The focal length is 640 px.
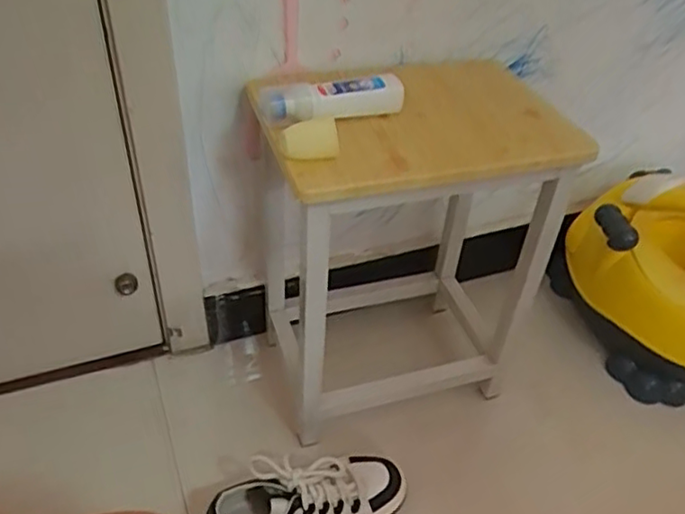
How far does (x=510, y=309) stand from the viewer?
2.729 feet

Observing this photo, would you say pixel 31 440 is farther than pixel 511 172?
Yes

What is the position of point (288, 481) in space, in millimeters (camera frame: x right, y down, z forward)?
(-62, 259, 738)

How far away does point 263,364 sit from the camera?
3.377 feet

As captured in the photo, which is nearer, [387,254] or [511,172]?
[511,172]

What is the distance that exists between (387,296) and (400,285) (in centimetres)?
2.8

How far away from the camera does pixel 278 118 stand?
628 millimetres

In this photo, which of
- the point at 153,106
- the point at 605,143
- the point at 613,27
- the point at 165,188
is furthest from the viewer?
the point at 605,143

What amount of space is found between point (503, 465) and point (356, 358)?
0.289 m

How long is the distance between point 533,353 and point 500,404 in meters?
0.092

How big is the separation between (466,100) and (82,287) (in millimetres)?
579

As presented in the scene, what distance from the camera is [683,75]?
102.9 cm

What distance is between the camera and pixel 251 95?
0.726 m

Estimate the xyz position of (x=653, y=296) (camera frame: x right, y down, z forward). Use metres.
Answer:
(0.463, 0.059, 0.953)

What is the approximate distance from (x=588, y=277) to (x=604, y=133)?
237mm

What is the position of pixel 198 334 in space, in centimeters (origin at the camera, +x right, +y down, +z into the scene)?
(-22.3, 12.0, 99.1)

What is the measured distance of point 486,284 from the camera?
1.111 metres

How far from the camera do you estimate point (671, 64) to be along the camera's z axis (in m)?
1.004

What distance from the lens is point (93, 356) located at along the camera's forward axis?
3.198 ft

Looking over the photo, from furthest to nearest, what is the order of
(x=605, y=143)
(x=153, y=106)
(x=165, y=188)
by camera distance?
1. (x=605, y=143)
2. (x=165, y=188)
3. (x=153, y=106)

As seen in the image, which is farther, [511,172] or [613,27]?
[613,27]

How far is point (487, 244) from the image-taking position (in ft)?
3.568

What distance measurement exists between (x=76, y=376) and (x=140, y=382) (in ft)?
0.312
